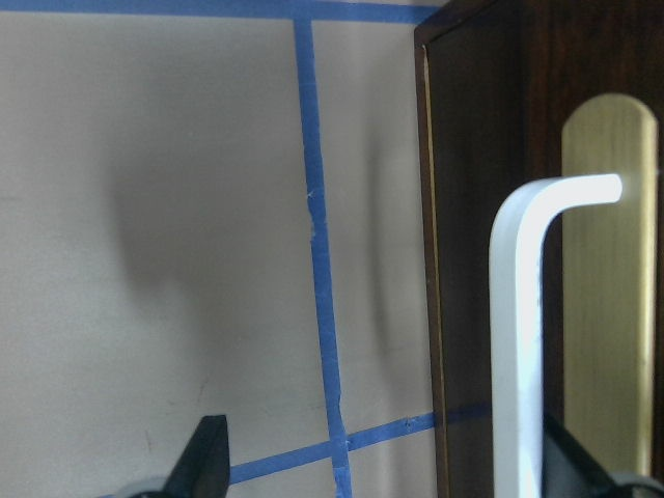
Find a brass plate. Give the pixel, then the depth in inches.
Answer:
(x=611, y=312), 6.0 inches
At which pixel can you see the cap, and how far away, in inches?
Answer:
I can't find the cap in this picture.
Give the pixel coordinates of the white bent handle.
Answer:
(x=516, y=341)
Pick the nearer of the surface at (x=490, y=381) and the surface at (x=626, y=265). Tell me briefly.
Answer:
The surface at (x=626, y=265), by the look of it.
